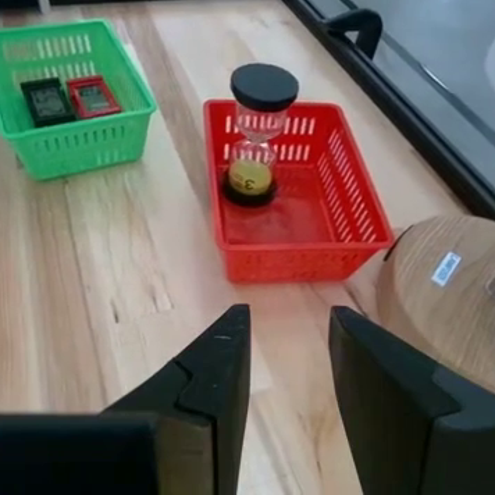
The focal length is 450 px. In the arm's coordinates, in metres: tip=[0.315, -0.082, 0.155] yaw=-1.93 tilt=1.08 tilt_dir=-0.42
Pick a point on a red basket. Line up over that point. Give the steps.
Red basket: at (328, 203)
Going straight down, the gripper lands at: (232, 493)
Error right in the image ≈ 0.074 m
Error up in the image ≈ 0.214 m
Image right, in the arm's axes = (cos(yaw), sin(yaw)) = (cos(-1.93), sin(-1.93)) = (-0.352, -0.936)
Image up, in the arm's axes = (-sin(yaw), cos(yaw)) = (0.936, -0.352)
Move = error right * image right + error up * image up = 0.074 * (-0.352, -0.936) + 0.214 * (0.936, -0.352) = (0.174, -0.145) m
Target = tip + move = (0.315, -0.082) + (0.174, -0.145) = (0.489, -0.227) m
Distance to move = sqrt(0.174^2 + (-0.145)^2) = 0.226 m
Lined up before the move (within 0.02 m)? 0.226 >= 0.02, so no
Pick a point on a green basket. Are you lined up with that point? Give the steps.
Green basket: at (67, 50)
Going straight down, the gripper lands at: (232, 493)
Error right in the image ≈ -0.168 m
Error up in the image ≈ 0.359 m
Image right, in the arm's axes = (cos(yaw), sin(yaw)) = (cos(-1.93), sin(-1.93)) = (-0.352, -0.936)
Image up, in the arm's axes = (-sin(yaw), cos(yaw)) = (0.936, -0.352)
Move = error right * image right + error up * image up = -0.168 * (-0.352, -0.936) + 0.359 * (0.936, -0.352) = (0.395, 0.031) m
Target = tip + move = (0.315, -0.082) + (0.395, 0.031) = (0.710, -0.051) m
Distance to move = sqrt(0.395^2 + 0.031^2) = 0.396 m
Lined up (within 0.02 m)? 0.396 >= 0.02, so no
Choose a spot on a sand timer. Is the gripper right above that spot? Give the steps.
Sand timer: at (264, 85)
Going straight down, the gripper lands at: (232, 493)
Error right in the image ≈ 0.008 m
Error up in the image ≈ 0.222 m
Image right, in the arm's axes = (cos(yaw), sin(yaw)) = (cos(-1.93), sin(-1.93)) = (-0.352, -0.936)
Image up, in the arm's axes = (-sin(yaw), cos(yaw)) = (0.936, -0.352)
Move = error right * image right + error up * image up = 0.008 * (-0.352, -0.936) + 0.222 * (0.936, -0.352) = (0.205, -0.086) m
Target = tip + move = (0.315, -0.082) + (0.205, -0.086) = (0.520, -0.168) m
Distance to move = sqrt(0.205^2 + (-0.086)^2) = 0.222 m
Lined up (within 0.02 m)? 0.222 >= 0.02, so no
